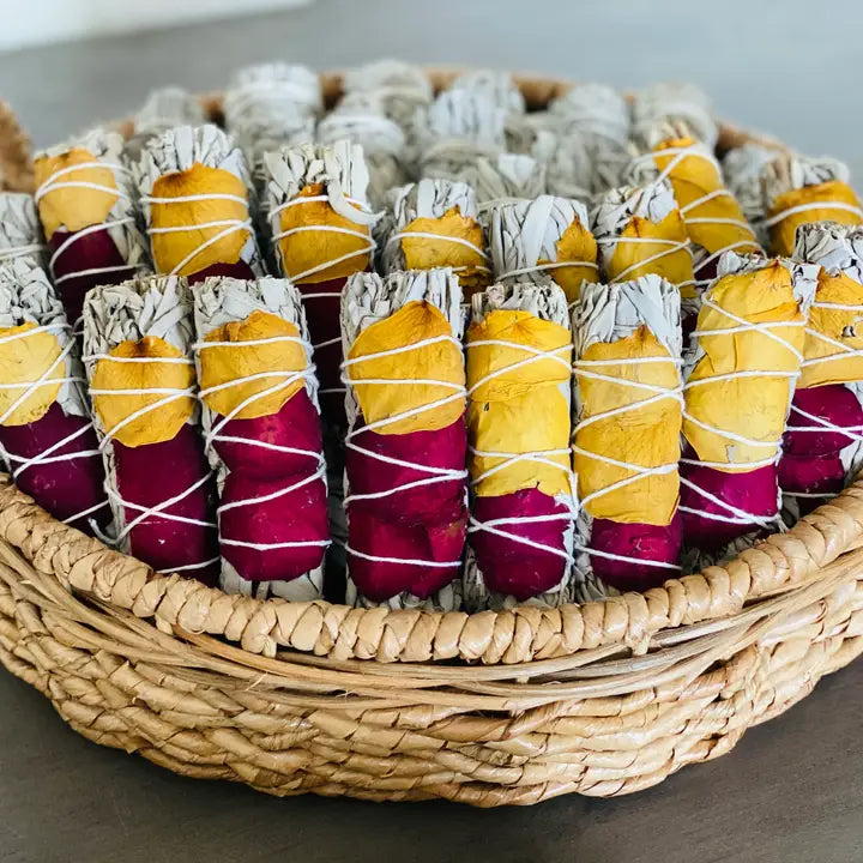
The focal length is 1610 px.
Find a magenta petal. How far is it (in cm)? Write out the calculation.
Pixel: (160, 487)
Edges: (155, 444), (191, 577)
Span in the image = √((191 − 155)² + (577 − 444)²) = 138 px
Actual span ≈ 4.1 cm
Distance from the camera = focal length × actual span / span in the image = 1610 × 4.1 / 138 = 47.8 cm
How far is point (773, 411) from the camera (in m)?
0.474
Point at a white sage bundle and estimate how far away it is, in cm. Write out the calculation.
Pixel: (404, 439)
Edges: (402, 273), (406, 607)
Span in the image = √((406 − 402)² + (607 − 273)²) = 334 px
Actual span ≈ 9.7 cm
Distance from the camera = focal length × actual span / span in the image = 1610 × 9.7 / 334 = 46.8 cm
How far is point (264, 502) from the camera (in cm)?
47.0
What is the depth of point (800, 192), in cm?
55.8
